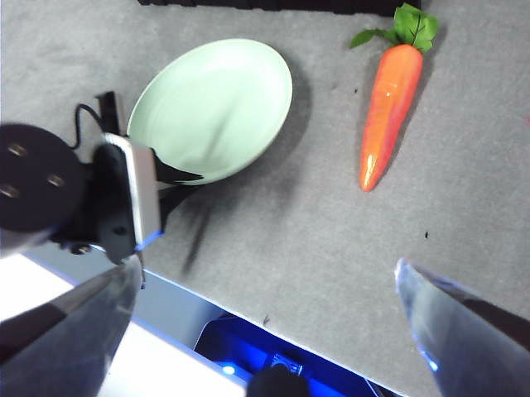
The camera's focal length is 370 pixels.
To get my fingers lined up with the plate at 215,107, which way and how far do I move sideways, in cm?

Maybe 6.6 centimeters left.

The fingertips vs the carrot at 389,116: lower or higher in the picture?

In the picture, the fingertips appear lower than the carrot at 389,116.

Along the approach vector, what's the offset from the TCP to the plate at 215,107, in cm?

33.7 centimeters forward.

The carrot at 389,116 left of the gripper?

no

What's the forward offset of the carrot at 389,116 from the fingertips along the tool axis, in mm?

228 millimeters or so.

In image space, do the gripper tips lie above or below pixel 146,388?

In the image, the gripper tips are above pixel 146,388.

